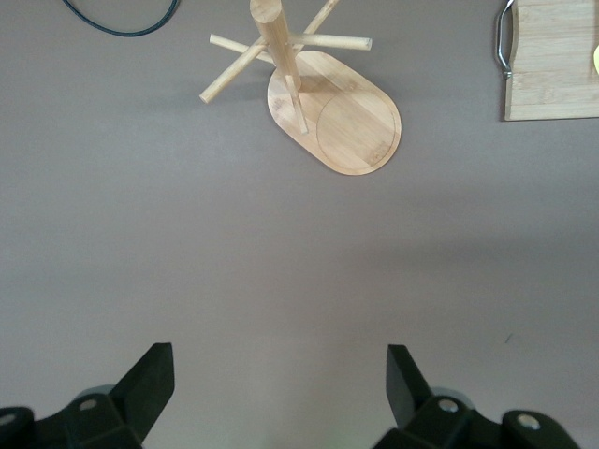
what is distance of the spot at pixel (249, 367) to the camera 0.639 m
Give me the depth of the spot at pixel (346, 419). 0.651 m
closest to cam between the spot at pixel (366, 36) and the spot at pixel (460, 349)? the spot at pixel (366, 36)
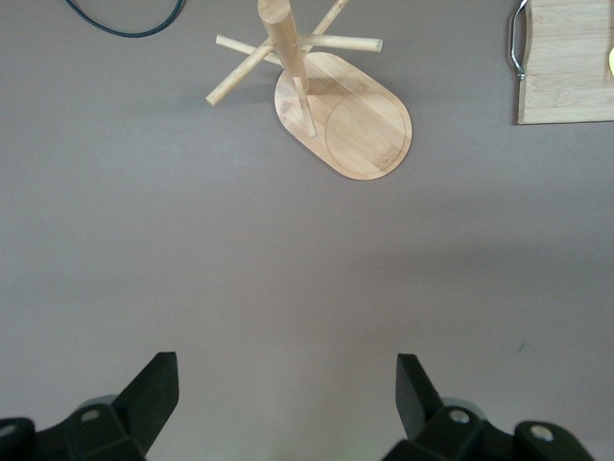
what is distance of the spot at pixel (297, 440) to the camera 0.660 m
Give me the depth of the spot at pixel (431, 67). 0.540 m
